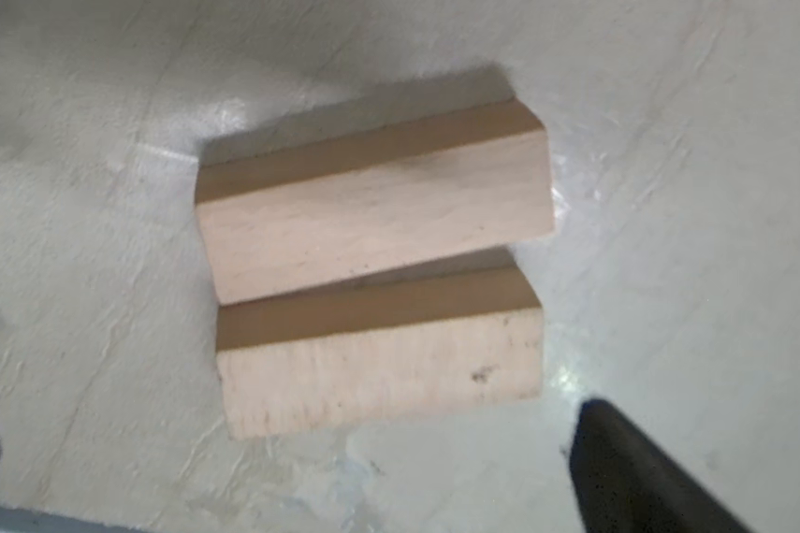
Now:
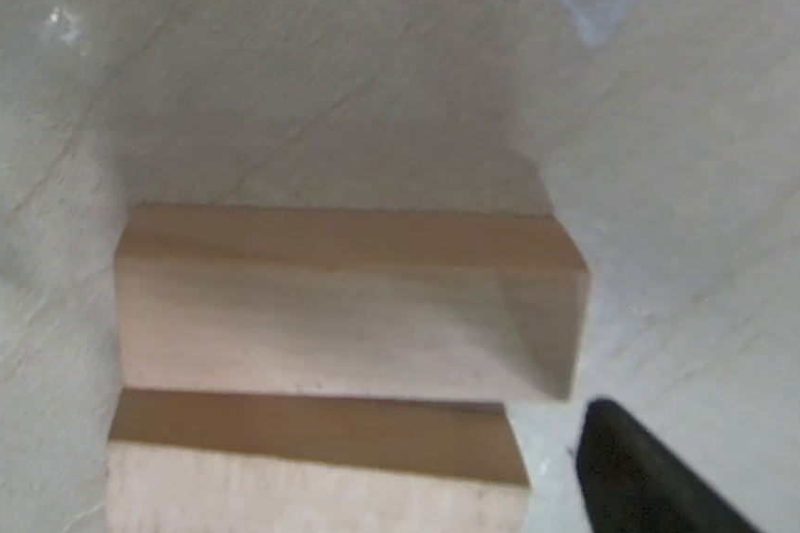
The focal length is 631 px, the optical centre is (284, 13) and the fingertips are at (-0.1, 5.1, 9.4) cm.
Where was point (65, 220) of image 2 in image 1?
[147, 194]
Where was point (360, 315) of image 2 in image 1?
[385, 203]
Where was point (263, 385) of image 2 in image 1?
[325, 276]
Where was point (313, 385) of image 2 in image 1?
[362, 267]
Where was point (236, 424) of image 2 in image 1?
[310, 313]
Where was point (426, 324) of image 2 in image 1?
[434, 197]
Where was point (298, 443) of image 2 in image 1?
[360, 317]
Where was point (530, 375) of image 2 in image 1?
[521, 217]
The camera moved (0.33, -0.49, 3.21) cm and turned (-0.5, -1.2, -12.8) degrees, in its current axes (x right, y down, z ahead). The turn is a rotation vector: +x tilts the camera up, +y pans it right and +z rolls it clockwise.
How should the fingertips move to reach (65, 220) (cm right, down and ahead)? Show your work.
Match in image 1: (147, 194)
Lens distortion: small
With the camera's turn undone = (147, 194) rotated by (0.5, 1.2, 12.8) degrees = (125, 154)
Parallax in y = 154 − 220 = -66 px
Pixels from centre = 154 − 13 = 141 px
Depth = (focal length × move down − pixels from centre × move ahead) / parallax = (631 × (-0.49) − 141 × 3.21) / (-66) = (-309.19 − 452.61) / (-66) = -761.8 / (-66) = 11.5 cm
Right of the camera ≈ -4.0 cm
Down from the camera ≈ 3.5 cm
Offset = (right, down, depth) − fingertips = (-4.0, 3.5, 11.5) − (-0.1, 5.1, 9.4) = (-3.9, -1.6, 2.1) cm
Between the fingers? no
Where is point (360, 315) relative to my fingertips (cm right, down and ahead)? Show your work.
Match in image 1: (385, 203)
Lens distortion: small
With the camera's turn undone = (385, 203) rotated by (0.5, 1.2, 12.8) degrees = (354, 217)
Parallax in y = 217 − 315 = -98 px
Pixels from centre = 217 − 13 = 204 px
Depth = (focal length × move down − pixels from centre × move ahead) / parallax = (631 × (-0.49) − 204 × 3.21) / (-98) = (-309.19 − 654.84) / (-98) = -964.03 / (-98) = 9.8 cm
Right of the camera ≈ 1.2 cm
Down from the camera ≈ 4.4 cm
Offset = (right, down, depth) − fingertips = (1.2, 4.4, 9.8) − (-0.1, 5.1, 9.4) = (1.3, -0.7, 0.4) cm
Between the fingers? maybe
